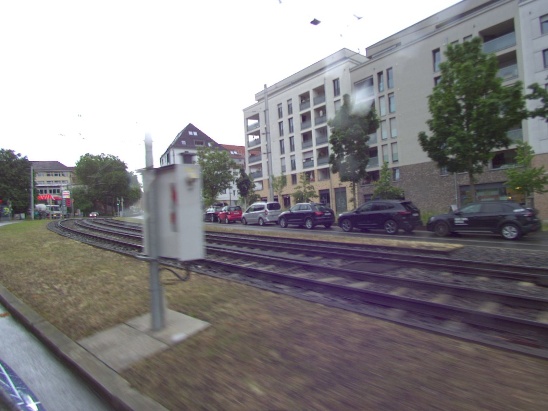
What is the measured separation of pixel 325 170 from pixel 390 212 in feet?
104

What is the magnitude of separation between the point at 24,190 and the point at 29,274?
74.1 meters

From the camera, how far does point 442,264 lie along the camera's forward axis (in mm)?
8356

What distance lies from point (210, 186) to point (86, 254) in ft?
98.1

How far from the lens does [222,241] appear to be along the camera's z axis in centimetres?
1561

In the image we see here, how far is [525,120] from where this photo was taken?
15.1 meters

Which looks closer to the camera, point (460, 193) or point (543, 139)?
point (543, 139)

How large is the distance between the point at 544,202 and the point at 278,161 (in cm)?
3551

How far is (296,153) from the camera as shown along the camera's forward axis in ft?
172

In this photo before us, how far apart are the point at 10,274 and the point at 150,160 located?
19.1ft

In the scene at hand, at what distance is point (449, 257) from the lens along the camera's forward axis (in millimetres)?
9095

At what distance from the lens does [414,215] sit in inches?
646

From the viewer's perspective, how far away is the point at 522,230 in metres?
12.9

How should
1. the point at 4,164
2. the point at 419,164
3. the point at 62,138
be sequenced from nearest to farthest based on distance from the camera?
the point at 62,138 < the point at 419,164 < the point at 4,164

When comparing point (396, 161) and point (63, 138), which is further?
point (396, 161)

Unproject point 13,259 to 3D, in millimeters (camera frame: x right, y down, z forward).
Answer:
(-6931, 1396, 9144)

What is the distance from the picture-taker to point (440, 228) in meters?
15.0

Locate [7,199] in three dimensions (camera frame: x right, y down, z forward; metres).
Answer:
(-48.69, -1.03, 62.95)

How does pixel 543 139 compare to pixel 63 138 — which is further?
pixel 543 139

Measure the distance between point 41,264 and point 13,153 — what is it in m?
77.0

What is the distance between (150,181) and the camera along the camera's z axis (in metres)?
3.62

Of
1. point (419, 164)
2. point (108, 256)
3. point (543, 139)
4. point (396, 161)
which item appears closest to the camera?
point (108, 256)

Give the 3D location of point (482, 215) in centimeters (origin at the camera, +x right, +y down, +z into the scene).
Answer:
(849, 38, 1381)
